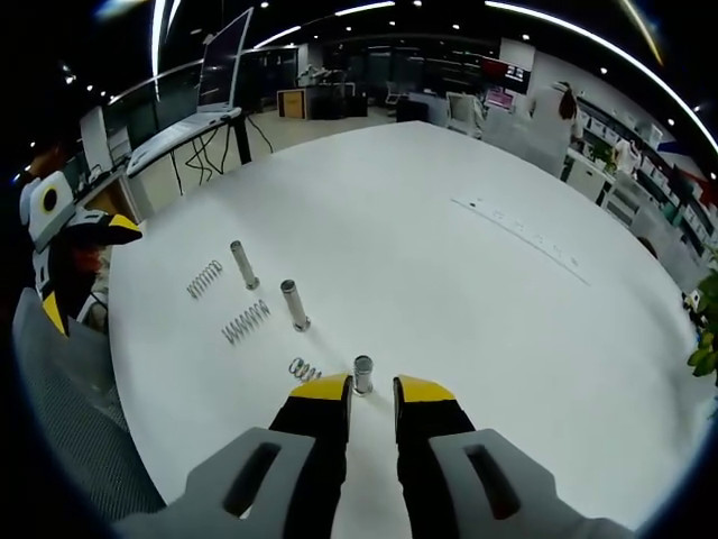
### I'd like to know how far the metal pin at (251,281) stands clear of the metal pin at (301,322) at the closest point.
6.9 centimetres.

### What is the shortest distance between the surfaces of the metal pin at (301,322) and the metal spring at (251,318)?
3.2 centimetres.

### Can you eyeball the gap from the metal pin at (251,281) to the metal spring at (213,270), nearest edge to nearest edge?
5.2 centimetres.

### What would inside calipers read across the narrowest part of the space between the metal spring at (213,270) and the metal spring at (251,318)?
6.7 centimetres.

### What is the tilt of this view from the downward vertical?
43°.

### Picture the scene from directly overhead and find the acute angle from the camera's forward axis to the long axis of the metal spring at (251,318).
40°.

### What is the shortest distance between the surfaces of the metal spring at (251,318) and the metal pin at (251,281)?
2.2 centimetres.

